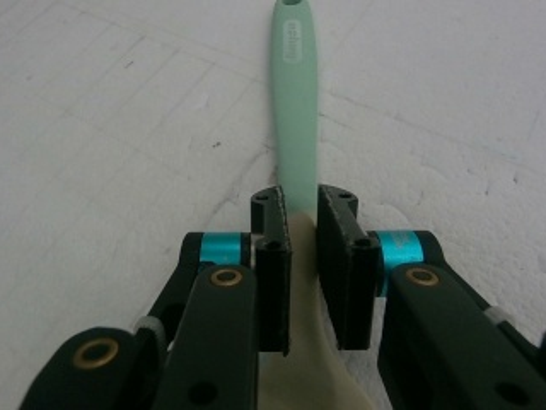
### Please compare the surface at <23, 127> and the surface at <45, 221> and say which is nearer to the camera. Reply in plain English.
From the camera's viewpoint, the closer of the surface at <23, 127> and the surface at <45, 221> is the surface at <45, 221>.

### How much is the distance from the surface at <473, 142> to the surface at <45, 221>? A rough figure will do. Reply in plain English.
The actual distance between the surface at <473, 142> and the surface at <45, 221> is close to 6 inches.

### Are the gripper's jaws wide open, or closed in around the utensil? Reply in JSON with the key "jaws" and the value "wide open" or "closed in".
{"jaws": "closed in"}

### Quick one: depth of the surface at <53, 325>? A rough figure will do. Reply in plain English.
The camera is separated from the surface at <53, 325> by 4 inches.

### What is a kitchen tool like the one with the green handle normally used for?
It is normally used for stirring, scraping or turning food while cooking.

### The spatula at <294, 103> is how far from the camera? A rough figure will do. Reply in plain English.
Measured from the camera, the spatula at <294, 103> is 5 inches away.

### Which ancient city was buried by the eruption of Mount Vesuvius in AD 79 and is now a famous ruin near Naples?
Pompeii

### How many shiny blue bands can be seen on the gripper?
There are two shiny blue bands on the gripper.

